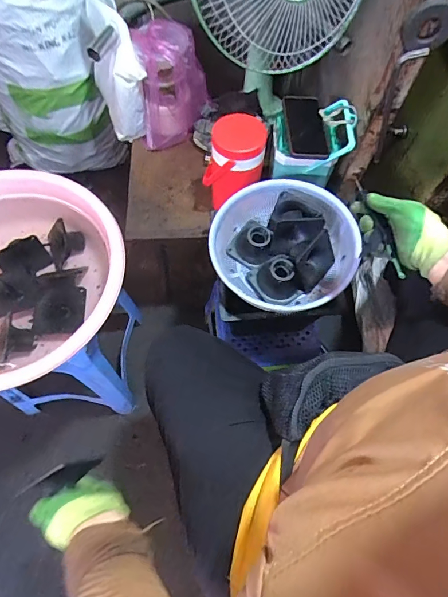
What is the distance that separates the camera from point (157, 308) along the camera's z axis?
4.097 ft

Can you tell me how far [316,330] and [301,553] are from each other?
2.636 feet

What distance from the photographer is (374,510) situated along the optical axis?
0.150 m

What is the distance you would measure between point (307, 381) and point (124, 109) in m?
0.828

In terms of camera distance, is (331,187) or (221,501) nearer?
(221,501)

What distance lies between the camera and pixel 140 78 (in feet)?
2.809

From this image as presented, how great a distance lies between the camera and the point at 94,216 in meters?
0.757

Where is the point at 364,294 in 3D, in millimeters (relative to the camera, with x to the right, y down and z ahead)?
(388, -10, 1067)

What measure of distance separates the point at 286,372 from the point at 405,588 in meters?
0.341

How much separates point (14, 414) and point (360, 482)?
3.596ft

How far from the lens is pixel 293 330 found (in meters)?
0.918

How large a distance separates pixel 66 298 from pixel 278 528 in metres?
0.659

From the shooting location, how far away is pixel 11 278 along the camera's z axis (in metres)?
0.723

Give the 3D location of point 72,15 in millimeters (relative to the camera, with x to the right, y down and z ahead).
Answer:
(-386, -721, 985)

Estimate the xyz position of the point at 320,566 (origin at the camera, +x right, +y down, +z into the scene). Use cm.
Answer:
(3.4, 9.5, 13.7)

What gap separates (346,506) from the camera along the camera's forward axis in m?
0.159

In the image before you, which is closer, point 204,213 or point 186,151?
point 204,213

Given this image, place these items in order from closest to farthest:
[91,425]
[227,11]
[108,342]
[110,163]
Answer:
[227,11]
[91,425]
[108,342]
[110,163]

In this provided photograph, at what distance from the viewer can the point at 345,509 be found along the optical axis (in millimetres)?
157

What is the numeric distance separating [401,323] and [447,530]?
481 mm

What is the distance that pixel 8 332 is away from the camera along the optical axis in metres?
0.707

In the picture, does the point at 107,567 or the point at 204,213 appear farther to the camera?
the point at 204,213

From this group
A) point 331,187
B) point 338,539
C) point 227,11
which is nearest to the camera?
point 338,539
